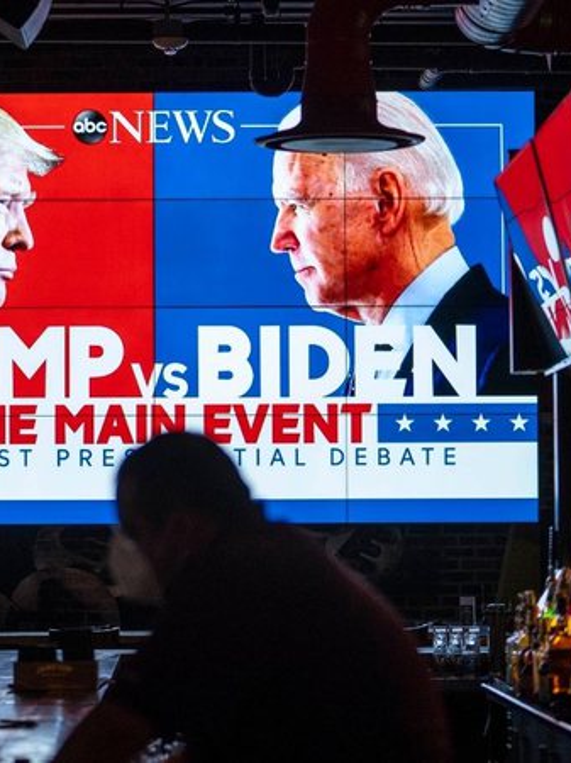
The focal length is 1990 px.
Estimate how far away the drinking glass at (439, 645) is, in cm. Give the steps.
Edge pixels: (440, 623), (441, 666)
Real span ≈ 17.7 cm
Span in pixels = √((441 − 440)² + (666 − 623)²) = 43 px
Depth = focal length × real span ÷ span in pixels = 1990 × 17.7 ÷ 43 = 819.1 cm
